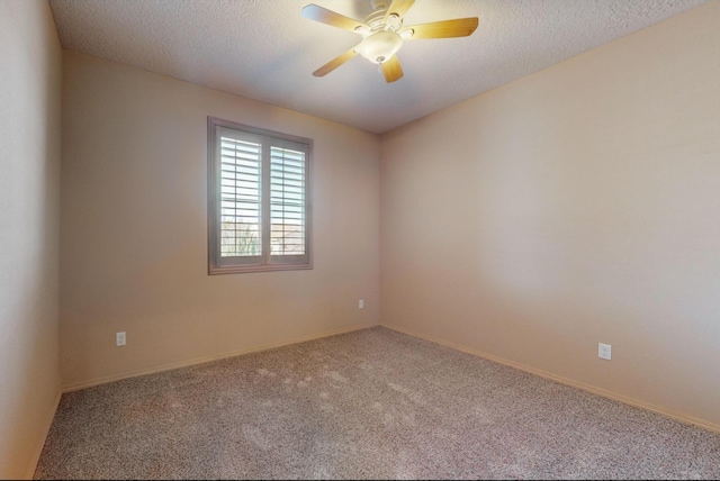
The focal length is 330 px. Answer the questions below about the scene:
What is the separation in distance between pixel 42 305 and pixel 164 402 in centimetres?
95

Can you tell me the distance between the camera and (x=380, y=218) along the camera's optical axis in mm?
4336

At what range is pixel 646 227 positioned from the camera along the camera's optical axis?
7.34 ft

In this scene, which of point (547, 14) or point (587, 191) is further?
point (587, 191)

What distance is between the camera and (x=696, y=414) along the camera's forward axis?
80.4 inches

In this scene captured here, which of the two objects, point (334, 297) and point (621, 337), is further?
point (334, 297)

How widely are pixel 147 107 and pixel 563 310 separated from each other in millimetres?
3792

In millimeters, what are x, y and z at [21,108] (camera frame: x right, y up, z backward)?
(-1593, 623, -1553)

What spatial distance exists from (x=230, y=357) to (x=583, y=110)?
12.0ft

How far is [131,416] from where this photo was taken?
6.80 feet

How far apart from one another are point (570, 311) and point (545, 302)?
0.66 feet

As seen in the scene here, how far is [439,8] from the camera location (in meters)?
2.05

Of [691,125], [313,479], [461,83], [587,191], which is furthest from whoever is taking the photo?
[461,83]

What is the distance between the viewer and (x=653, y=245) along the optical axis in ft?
7.25

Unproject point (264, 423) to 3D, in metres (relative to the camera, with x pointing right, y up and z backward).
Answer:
(-0.58, -1.12, -2.02)

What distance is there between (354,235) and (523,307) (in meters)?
2.04

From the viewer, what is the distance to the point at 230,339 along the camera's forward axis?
3.16m

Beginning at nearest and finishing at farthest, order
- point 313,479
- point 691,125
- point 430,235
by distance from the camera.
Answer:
point 313,479 < point 691,125 < point 430,235

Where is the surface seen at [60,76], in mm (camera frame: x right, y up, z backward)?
(-2143, 1170, -2355)

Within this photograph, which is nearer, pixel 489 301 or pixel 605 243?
pixel 605 243

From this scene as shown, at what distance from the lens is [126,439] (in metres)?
1.83

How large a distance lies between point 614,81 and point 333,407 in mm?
3027

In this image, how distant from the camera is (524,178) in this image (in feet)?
9.52
